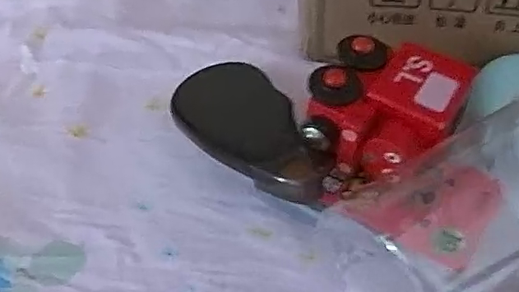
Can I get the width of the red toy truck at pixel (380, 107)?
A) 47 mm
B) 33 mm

A

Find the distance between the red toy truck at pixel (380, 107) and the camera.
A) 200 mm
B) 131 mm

A

